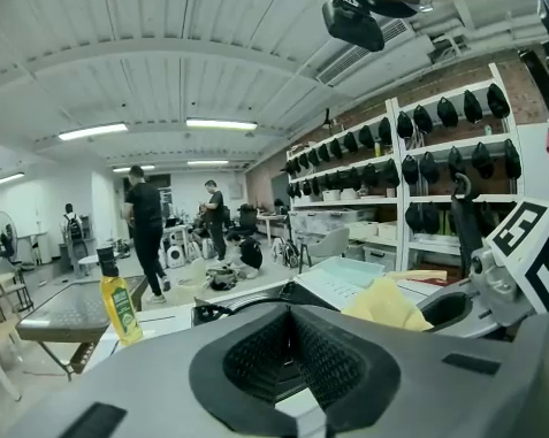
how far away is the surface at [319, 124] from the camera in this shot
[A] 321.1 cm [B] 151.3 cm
A
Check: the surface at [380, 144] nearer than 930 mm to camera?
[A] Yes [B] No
B
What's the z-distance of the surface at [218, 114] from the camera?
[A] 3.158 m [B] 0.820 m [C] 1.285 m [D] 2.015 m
A
